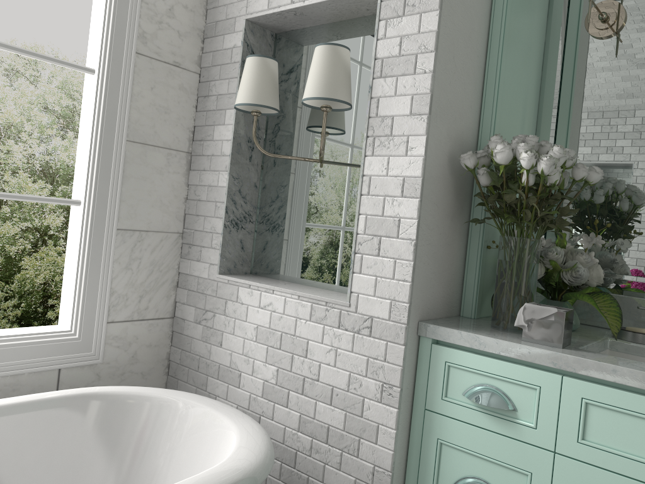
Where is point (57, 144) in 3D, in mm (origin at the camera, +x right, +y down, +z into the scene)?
(-3379, -948, 7102)

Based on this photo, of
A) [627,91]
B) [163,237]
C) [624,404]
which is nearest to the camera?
[624,404]

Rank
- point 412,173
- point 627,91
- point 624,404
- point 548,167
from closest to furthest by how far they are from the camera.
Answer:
point 624,404
point 548,167
point 412,173
point 627,91

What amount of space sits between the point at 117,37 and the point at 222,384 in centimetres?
146

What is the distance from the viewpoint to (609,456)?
1.44 meters

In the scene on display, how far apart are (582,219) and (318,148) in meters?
1.09

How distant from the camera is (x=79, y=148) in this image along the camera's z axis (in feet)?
7.34

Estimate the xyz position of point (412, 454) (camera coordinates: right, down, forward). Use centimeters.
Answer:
(29, 76, 180)

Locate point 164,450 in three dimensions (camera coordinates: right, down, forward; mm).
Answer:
(-540, 793, 1910)

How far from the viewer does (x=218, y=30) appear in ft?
8.13

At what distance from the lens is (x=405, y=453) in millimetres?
1816

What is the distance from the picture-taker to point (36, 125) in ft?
22.6

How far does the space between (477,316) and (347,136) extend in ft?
2.75

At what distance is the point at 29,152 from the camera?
270 inches

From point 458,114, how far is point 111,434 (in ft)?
5.35

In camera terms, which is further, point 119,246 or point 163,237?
point 163,237

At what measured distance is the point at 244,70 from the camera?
2199 mm

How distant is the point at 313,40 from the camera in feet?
7.73

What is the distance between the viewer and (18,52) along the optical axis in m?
1.99

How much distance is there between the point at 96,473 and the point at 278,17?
1836 millimetres

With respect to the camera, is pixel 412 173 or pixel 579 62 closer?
pixel 412 173

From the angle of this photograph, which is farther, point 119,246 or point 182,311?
point 182,311

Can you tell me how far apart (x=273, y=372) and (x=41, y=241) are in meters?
5.97
